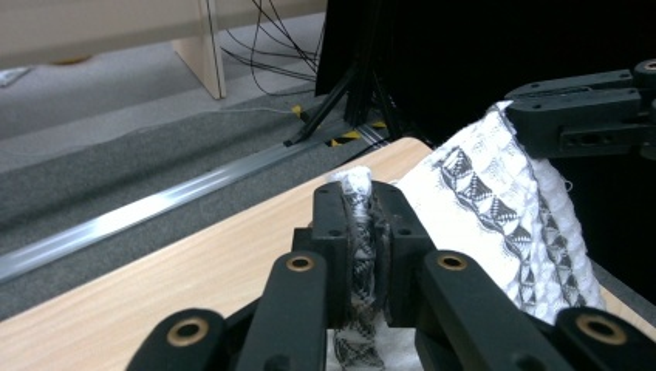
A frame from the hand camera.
Q: i need the depth for the bunched cloth seen at 359,224
Give it in meters.
A: The bunched cloth seen at 359,224 sits 0.094 m from the camera.
